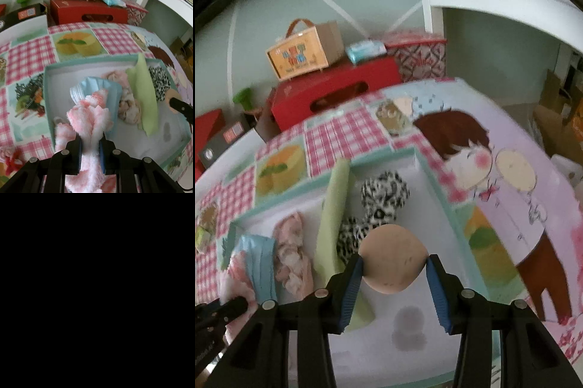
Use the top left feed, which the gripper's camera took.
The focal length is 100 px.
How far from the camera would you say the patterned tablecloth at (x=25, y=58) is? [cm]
Approximately 18.3 centimetres
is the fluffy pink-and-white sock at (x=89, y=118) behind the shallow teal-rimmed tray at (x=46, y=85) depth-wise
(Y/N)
N
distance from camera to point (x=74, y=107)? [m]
Approximately 0.116 metres
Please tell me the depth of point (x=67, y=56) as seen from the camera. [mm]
Approximately 204 millimetres
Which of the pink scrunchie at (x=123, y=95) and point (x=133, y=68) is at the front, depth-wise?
The pink scrunchie at (x=123, y=95)
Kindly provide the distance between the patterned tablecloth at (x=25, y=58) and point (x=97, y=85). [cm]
Approximately 18.1 centimetres
